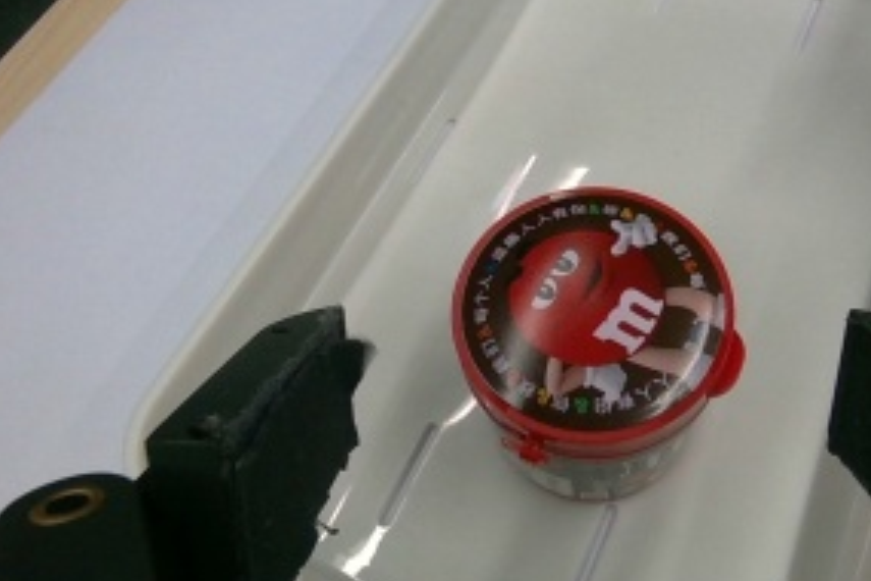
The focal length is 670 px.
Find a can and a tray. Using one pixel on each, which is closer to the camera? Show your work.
Can: pixel (600, 347), depth ≈ 14.6 cm
Tray: pixel (765, 81), depth ≈ 27.0 cm
Comparison: 14.6 < 27.0
Answer: can
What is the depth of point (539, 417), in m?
0.143
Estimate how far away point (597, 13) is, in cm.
29.6
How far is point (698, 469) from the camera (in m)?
0.210
